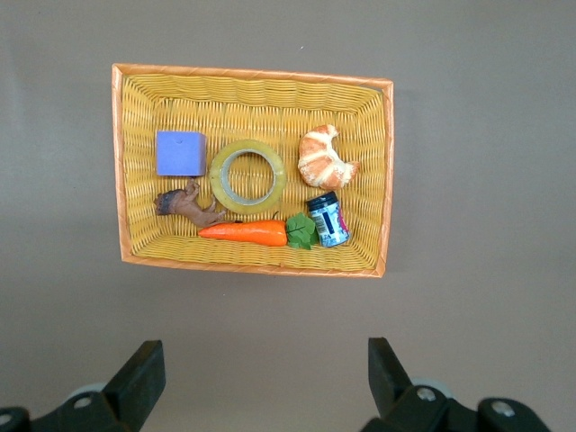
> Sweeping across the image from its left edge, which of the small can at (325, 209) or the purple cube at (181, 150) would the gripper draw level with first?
the purple cube
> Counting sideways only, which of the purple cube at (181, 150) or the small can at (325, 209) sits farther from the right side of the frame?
the purple cube
